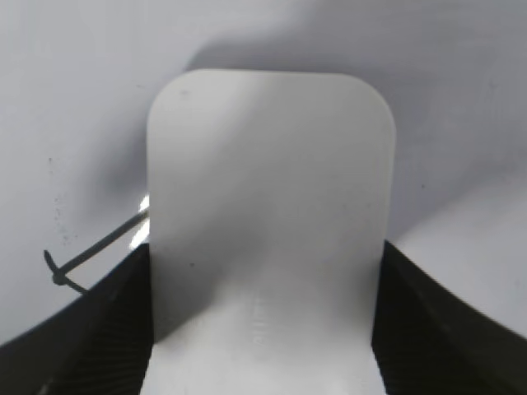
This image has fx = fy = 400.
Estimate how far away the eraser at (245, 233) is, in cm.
10.7
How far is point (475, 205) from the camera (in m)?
0.143
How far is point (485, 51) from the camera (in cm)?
12.8
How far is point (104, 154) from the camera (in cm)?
14.1
